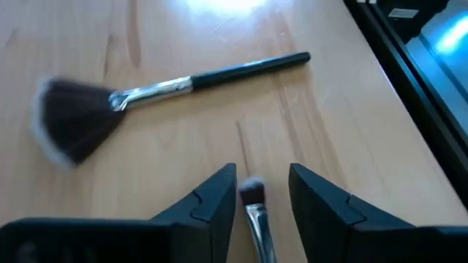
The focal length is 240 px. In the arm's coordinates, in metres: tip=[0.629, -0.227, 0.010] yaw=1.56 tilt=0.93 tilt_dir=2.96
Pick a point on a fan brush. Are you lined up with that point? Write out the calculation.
Fan brush: at (175, 86)
Spot straight below the gripper: (257, 175)
Gap right in the picture ≈ -0.042 m
Gap up in the picture ≈ 0.043 m
Picture right, in the arm's axes = (cos(yaw), sin(yaw)) = (cos(1.56), sin(1.56)) = (0.011, 1.000)
Picture up, in the arm's axes = (-sin(yaw), cos(yaw)) = (-1.000, 0.011)
Move = gap right · picture right + gap up · picture up = -0.042 · (0.011, 1.000) + 0.043 · (-1.000, 0.011) = (-0.043, -0.042) m
New position = tip + move = (0.629, -0.227) + (-0.043, -0.042) = (0.586, -0.269) m
Distance to move = √((-0.043)² + (-0.042)²) = 0.060 m
Lined up (within 0.02 m)? 0.060 ≥ 0.02, so no
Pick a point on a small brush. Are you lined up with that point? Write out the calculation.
Small brush: at (254, 197)
Spot straight below the gripper: (257, 175)
Gap right in the picture ≈ -0.003 m
Gap up in the picture ≈ -0.010 m
Picture right, in the arm's axes = (cos(yaw), sin(yaw)) = (cos(1.56), sin(1.56)) = (0.011, 1.000)
Picture up, in the arm's axes = (-sin(yaw), cos(yaw)) = (-1.000, 0.011)
Move = gap right · picture right + gap up · picture up = -0.003 · (0.011, 1.000) + (-0.010) · (-1.000, 0.011) = (0.010, -0.003) m
New position = tip + move = (0.629, -0.227) + (0.010, -0.003) = (0.639, -0.230) m
Distance to move = √(0.010² + (-0.003)²) = 0.010 m
Lined up (within 0.02 m)? 0.010 < 0.02, so yes
